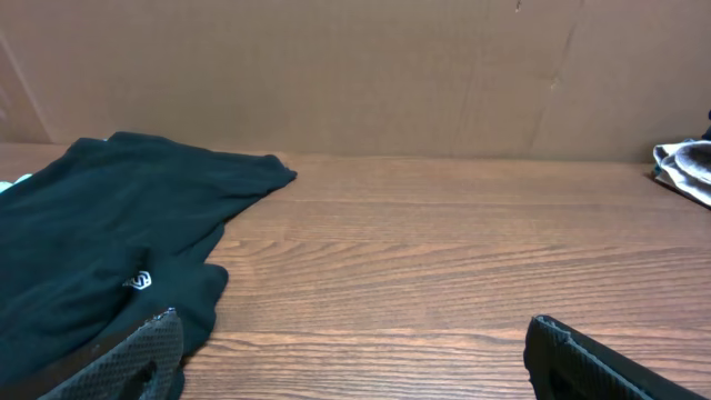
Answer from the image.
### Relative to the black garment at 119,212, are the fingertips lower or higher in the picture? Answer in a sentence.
In the picture, the fingertips appear lower than the black garment at 119,212.

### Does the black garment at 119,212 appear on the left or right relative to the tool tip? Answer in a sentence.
For alignment with the black garment at 119,212, the direction of travel is left.

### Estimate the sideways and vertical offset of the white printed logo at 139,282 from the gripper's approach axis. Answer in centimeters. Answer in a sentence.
The alignment correction needed for the white printed logo at 139,282 in the gripper's own frame is 18.4 centimeters to the left and 12.4 centimeters down.

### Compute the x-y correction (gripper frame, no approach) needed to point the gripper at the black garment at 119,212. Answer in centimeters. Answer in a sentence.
The alignment correction needed for the black garment at 119,212 in gripper coordinates is 26.0 centimeters to the left and 11.2 centimeters down.

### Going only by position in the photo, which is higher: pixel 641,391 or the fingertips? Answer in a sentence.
The fingertips are higher in the photo.

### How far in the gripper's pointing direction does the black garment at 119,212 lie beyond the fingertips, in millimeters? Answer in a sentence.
Along the tool axis, the black garment at 119,212 sits beyond the tool tip by 275 millimeters.

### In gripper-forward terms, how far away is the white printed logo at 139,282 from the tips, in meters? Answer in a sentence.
The approach-axis offset between the TCP and the white printed logo at 139,282 is 0.171 meters.

